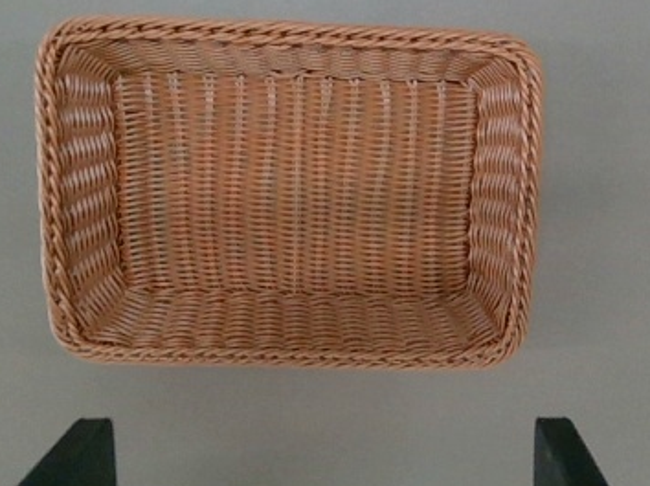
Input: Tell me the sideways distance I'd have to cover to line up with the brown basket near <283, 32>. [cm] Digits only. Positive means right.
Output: -4.9
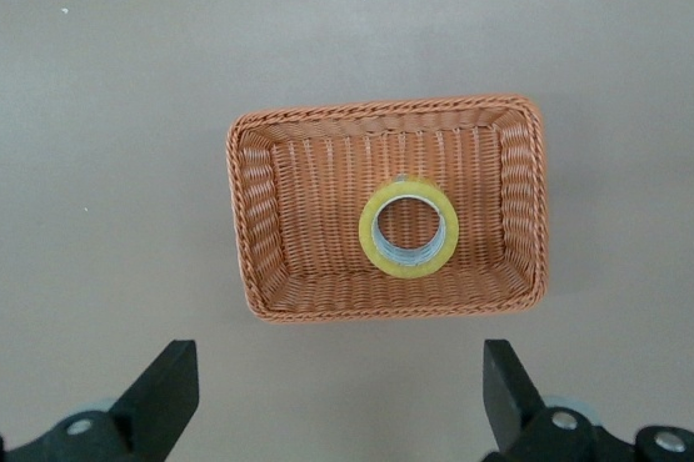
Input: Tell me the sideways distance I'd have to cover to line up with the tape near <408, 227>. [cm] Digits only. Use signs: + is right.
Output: +5.3
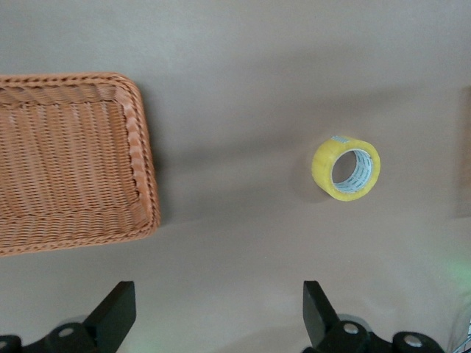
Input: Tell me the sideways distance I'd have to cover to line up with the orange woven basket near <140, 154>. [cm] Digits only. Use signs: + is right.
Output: -12.8
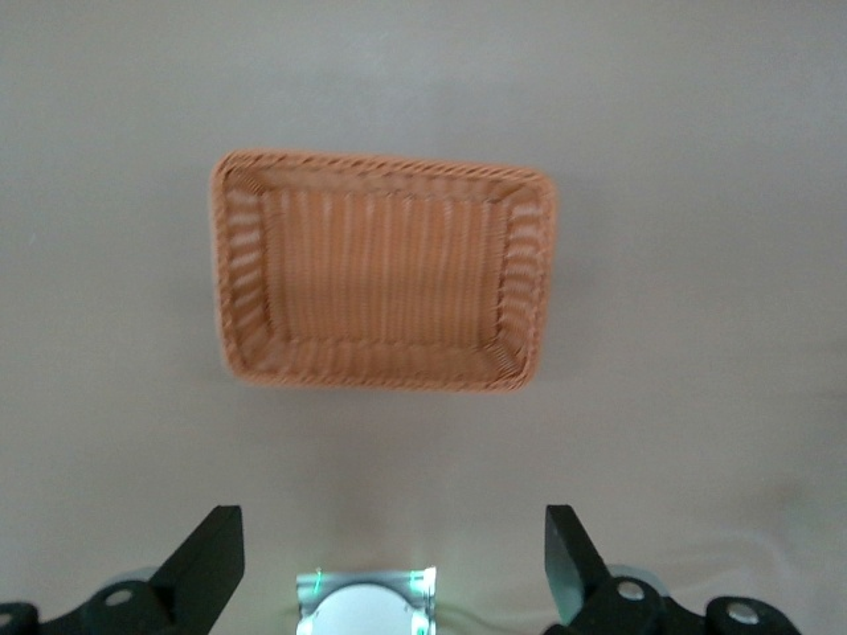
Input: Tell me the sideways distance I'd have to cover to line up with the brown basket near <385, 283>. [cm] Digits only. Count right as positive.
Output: -3.8
